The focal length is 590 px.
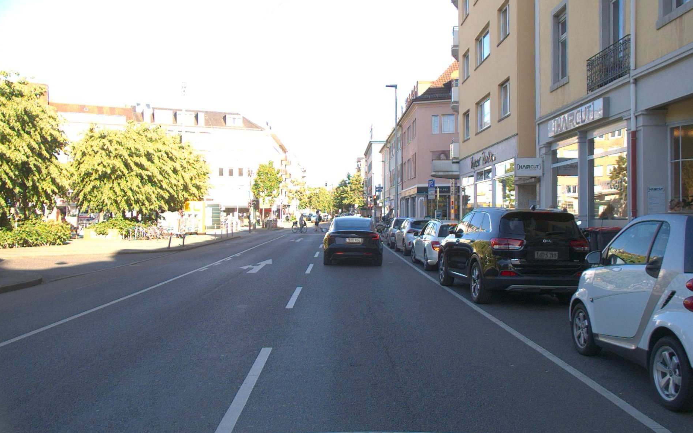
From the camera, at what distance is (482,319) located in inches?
352

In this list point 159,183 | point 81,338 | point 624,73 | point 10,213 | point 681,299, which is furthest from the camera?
point 159,183

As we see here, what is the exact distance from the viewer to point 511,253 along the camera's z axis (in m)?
9.74

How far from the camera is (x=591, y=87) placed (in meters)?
15.9

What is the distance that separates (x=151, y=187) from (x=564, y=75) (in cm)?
2604

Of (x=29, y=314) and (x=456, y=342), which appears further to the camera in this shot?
(x=29, y=314)

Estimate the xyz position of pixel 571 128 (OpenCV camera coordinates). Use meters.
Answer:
(6.60, -2.46, 17.20)

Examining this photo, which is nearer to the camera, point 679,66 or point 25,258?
point 679,66

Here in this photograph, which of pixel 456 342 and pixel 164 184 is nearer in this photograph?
pixel 456 342

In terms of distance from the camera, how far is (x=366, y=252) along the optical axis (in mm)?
17450

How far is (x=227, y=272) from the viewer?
52.6ft

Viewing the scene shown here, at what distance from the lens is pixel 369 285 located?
1330cm

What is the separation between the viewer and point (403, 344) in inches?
277

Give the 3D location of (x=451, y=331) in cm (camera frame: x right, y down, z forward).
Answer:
(144, 149, 805)

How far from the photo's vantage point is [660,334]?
4958 millimetres

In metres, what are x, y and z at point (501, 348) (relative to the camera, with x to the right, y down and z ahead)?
(1.80, 1.46, 6.82)

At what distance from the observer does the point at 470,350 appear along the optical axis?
679 centimetres

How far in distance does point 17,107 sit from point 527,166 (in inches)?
819

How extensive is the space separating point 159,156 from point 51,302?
28.1 meters

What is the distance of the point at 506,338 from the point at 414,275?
8.13 metres

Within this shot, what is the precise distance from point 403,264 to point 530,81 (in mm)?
9156

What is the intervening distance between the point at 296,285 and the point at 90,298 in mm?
4169

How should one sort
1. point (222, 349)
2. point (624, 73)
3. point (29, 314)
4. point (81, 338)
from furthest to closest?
point (624, 73) > point (29, 314) > point (81, 338) > point (222, 349)
